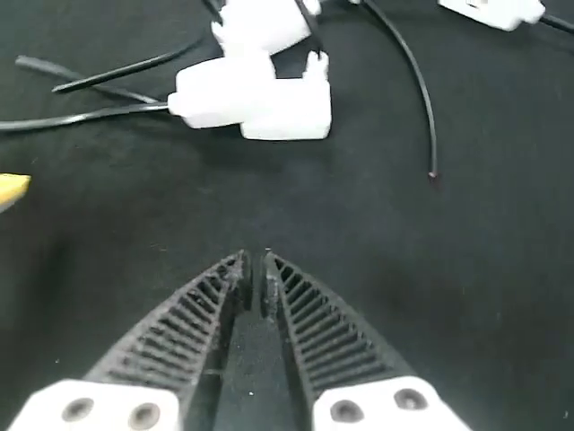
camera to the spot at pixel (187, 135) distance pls The depth is 23.2 centimetres.
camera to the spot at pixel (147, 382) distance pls The depth is 8.1 centimetres.
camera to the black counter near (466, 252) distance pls The depth is 22.1 centimetres.
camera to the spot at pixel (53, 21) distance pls The depth is 24.5 centimetres.
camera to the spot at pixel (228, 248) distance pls The depth is 21.9 centimetres.
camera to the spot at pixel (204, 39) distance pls The depth is 24.5 centimetres.
